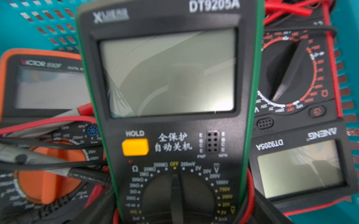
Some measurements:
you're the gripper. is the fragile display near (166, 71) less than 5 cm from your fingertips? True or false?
false
